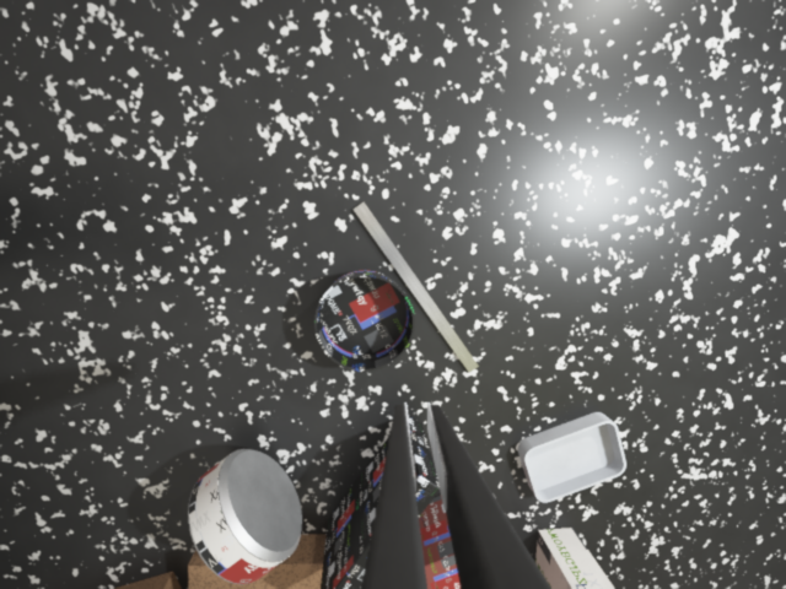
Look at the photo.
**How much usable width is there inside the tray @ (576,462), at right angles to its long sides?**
5.4 cm

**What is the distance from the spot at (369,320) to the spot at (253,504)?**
15.5 cm

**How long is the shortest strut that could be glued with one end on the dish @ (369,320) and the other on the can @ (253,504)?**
10.3 cm

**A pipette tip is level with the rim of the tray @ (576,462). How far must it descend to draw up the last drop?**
1.3 cm

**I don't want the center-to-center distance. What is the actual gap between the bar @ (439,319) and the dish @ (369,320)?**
0.6 cm

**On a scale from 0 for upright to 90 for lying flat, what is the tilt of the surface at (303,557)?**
1°

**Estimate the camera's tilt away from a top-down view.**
12°

